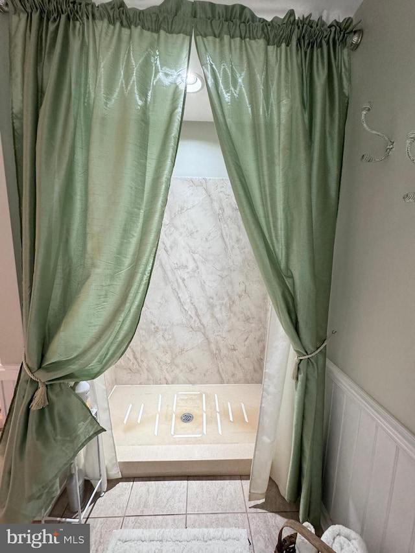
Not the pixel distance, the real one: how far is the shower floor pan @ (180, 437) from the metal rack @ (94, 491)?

0.59 meters

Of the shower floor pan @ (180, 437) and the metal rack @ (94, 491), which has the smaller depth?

the metal rack

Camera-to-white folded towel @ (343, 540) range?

1.20 meters

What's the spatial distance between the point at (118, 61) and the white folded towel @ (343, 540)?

2.05 meters

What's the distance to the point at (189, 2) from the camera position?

1.39 meters

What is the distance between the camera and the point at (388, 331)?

1.24 meters

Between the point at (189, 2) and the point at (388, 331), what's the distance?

1.56 meters

